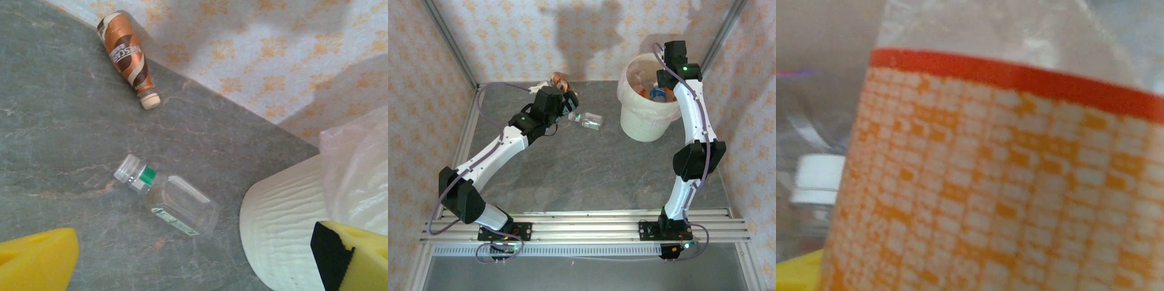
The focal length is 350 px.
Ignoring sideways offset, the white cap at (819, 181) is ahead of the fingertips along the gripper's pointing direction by 5.2 centimeters.
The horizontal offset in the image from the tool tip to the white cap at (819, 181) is 6.2 centimeters left.
